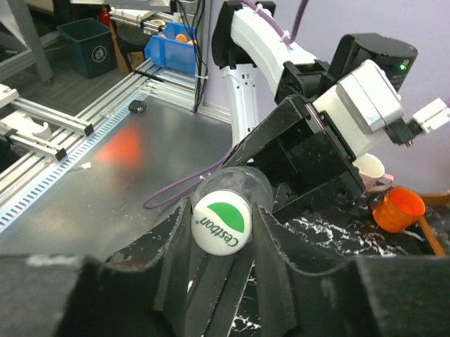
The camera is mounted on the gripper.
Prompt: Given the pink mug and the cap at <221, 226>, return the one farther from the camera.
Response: the pink mug

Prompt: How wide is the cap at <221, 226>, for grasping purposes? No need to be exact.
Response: ~30 mm

